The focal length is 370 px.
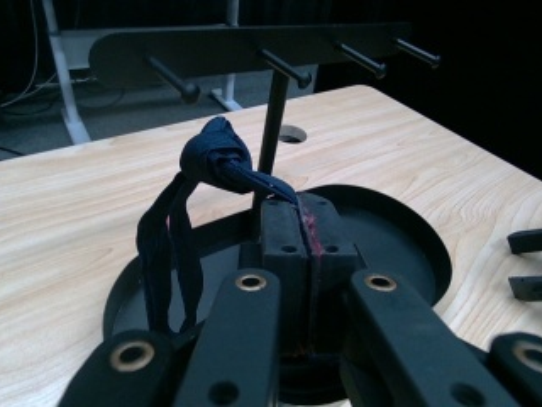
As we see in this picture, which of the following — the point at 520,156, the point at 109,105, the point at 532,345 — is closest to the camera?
the point at 532,345

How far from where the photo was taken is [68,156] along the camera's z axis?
0.40 metres

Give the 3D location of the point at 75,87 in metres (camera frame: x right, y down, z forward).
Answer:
(-0.979, -0.580, 1.794)

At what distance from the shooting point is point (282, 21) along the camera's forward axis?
2.25 meters

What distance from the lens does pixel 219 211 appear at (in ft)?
1.23

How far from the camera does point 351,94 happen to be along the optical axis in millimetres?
643

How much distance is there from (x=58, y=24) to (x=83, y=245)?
60.73 inches

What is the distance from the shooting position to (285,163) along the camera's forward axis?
0.46 metres

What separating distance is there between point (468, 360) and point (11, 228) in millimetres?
372

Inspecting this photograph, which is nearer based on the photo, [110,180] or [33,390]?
[33,390]

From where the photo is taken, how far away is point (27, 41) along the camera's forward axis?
5.181 ft

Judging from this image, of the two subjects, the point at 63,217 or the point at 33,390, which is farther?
the point at 63,217

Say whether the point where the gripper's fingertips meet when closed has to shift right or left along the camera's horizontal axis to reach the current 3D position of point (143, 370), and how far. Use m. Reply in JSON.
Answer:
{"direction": "left", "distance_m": 0.024}

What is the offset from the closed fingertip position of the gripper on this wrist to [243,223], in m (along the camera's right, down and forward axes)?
(-0.031, 0.010, 0.221)

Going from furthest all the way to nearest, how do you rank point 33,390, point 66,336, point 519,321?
point 519,321
point 66,336
point 33,390

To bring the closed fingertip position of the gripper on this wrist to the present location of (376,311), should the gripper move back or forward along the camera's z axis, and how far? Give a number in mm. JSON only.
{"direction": "back", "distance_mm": 49}

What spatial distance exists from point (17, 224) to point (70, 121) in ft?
4.50

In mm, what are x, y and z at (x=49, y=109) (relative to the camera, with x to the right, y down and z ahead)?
(-1021, -434, 1651)

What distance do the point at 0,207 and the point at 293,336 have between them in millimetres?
362

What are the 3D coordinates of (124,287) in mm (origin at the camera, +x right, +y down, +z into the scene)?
(-110, 63, 272)

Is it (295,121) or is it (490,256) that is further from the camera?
(295,121)

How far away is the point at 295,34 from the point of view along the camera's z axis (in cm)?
21.5

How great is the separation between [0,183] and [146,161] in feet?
0.47

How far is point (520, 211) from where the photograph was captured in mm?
450

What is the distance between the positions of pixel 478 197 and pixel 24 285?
19.21 inches

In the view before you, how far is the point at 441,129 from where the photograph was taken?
1.917 feet

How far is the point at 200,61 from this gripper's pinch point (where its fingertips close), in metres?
0.12
